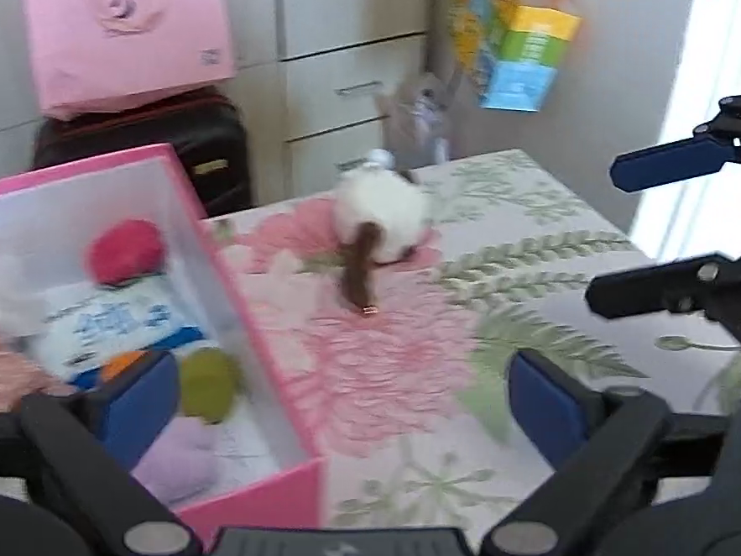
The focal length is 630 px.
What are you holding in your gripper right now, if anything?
Nothing
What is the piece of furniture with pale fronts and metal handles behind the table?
A set of drawers
Could you estimate how far the floral table at pixel (414, 365) is from the camera?
42.5 cm.
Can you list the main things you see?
An open pink box with colourful soft items, a white and brown fluffy object, a floral tablecloth, a pink bag, a black case, drawers and a hanging colourful packet
